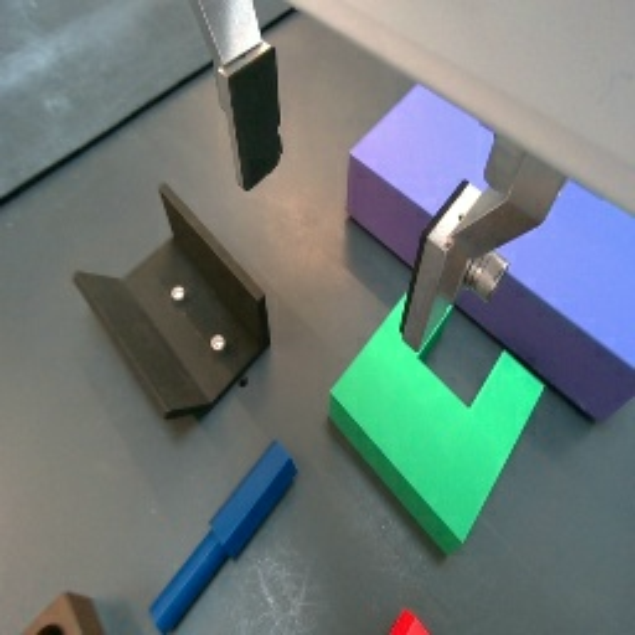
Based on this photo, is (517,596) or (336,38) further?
(336,38)

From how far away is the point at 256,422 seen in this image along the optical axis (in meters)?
0.273

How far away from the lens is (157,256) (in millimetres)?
329

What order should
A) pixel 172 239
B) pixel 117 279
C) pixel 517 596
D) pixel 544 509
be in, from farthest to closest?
pixel 172 239 → pixel 117 279 → pixel 544 509 → pixel 517 596

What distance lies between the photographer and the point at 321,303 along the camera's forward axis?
12.44 inches

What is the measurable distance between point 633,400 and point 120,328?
0.368 m

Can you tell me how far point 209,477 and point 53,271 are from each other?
0.670 feet

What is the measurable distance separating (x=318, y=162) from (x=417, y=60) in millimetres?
329

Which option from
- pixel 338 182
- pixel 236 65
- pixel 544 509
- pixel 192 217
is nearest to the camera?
pixel 236 65

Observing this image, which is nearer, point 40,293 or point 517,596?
point 517,596

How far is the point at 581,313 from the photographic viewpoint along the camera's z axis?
0.805 ft

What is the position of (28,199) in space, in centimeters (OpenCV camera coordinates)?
(-27.1, -8.5, 36.9)

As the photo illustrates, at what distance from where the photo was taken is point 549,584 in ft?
0.751

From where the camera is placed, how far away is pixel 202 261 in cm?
30.6

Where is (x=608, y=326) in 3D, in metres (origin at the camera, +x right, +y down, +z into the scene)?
(0.188, 0.004, 0.241)

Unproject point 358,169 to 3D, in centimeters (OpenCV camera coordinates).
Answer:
(3.9, -9.0, 31.5)

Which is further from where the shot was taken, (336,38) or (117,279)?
(336,38)

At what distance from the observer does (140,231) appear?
0.350m

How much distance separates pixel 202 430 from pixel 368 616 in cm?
13.9

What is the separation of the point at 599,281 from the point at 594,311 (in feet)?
0.071

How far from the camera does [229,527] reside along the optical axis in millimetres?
224

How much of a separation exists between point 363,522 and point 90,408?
201 millimetres

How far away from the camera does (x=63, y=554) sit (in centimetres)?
23.7
